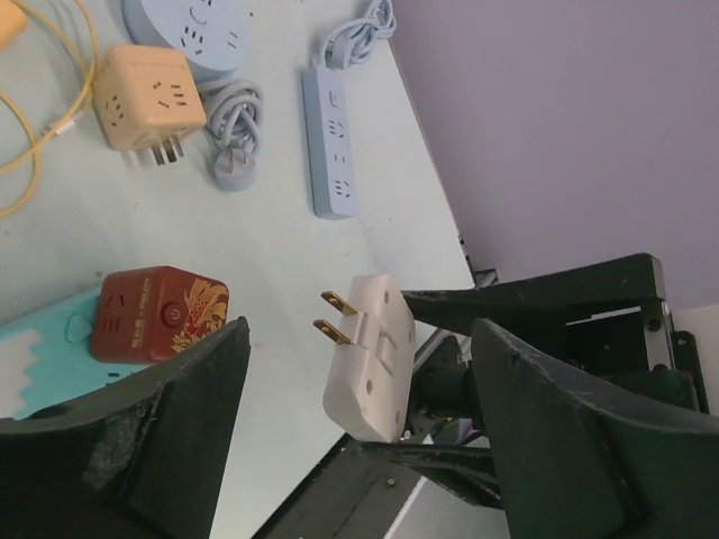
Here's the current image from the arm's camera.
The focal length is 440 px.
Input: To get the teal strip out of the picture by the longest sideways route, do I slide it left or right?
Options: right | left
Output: right
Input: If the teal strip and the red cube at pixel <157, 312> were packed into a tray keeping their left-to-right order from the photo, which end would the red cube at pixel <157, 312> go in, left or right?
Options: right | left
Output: right
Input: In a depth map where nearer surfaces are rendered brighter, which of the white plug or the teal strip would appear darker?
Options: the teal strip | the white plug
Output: the teal strip
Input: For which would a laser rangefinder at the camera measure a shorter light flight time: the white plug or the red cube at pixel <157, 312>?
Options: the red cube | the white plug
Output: the white plug
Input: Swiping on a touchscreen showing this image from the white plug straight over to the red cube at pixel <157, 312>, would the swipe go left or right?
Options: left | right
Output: left
